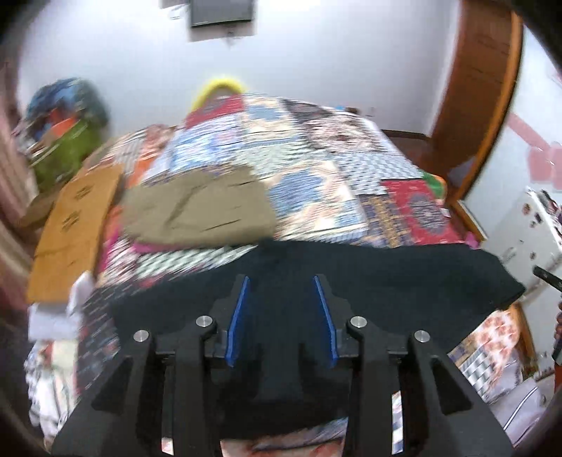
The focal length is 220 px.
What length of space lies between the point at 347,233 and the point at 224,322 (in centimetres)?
31.4

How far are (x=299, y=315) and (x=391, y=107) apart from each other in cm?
209.0

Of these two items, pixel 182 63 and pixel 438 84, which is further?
pixel 438 84

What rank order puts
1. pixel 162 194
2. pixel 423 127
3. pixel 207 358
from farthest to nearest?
pixel 423 127 → pixel 162 194 → pixel 207 358

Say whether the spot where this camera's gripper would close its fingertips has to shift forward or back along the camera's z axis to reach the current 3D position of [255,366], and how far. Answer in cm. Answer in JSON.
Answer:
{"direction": "forward", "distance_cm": 6.6}

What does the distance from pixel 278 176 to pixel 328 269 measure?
28.7cm

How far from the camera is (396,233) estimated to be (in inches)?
14.14

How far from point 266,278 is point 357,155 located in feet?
1.29

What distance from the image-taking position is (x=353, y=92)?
145.0 cm

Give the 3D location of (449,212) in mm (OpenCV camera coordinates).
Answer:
(1167, -110, 1177)

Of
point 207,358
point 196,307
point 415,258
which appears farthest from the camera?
point 415,258

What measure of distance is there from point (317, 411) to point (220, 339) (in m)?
0.18

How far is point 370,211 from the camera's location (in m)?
0.38

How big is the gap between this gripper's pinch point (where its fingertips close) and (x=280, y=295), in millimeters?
134

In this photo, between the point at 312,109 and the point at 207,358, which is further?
the point at 312,109

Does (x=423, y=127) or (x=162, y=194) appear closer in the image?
(x=162, y=194)

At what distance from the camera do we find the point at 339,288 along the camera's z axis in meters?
0.26

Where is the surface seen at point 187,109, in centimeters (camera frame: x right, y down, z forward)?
(-66.9, -83.6, 125.6)

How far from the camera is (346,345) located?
66mm

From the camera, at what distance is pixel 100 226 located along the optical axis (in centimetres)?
43.5

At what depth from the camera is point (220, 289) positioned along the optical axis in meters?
0.26

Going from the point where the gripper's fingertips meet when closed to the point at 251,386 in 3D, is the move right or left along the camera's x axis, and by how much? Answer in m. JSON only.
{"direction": "left", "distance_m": 0.032}

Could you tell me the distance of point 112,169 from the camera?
58.8cm

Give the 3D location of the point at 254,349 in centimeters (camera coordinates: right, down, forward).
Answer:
(-3.0, 13.3, 21.1)

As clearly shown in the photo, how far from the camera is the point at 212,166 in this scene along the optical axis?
52.4 centimetres

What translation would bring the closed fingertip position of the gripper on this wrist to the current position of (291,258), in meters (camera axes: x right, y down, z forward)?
(0.014, 0.007, 0.164)

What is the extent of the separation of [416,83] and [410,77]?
11.4 cm
